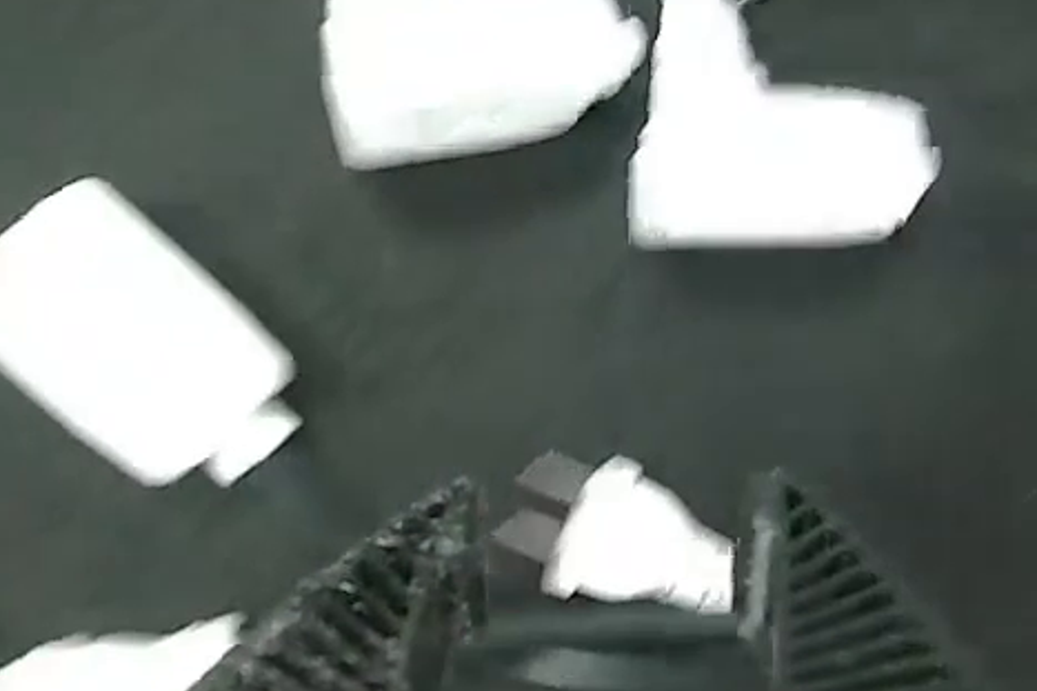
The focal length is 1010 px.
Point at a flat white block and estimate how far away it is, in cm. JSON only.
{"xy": [116, 329], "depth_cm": 17.8}
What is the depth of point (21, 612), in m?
0.19
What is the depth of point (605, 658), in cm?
20.7
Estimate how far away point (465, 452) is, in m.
0.20
